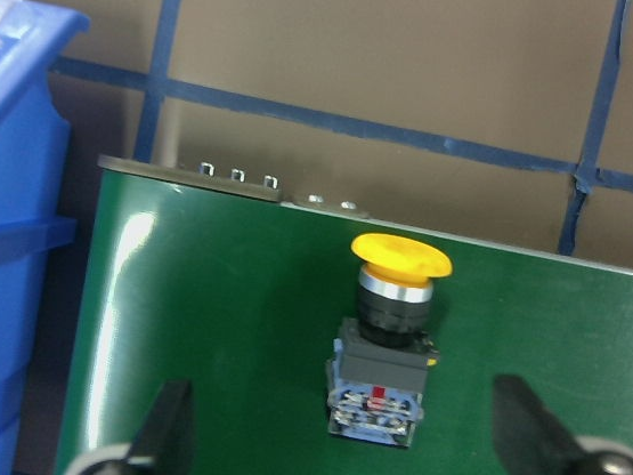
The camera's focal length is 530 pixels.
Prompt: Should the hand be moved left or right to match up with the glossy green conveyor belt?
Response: left

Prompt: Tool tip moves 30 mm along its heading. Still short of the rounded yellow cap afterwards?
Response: yes

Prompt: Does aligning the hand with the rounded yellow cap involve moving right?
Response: yes

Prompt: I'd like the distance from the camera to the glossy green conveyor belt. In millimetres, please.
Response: 236

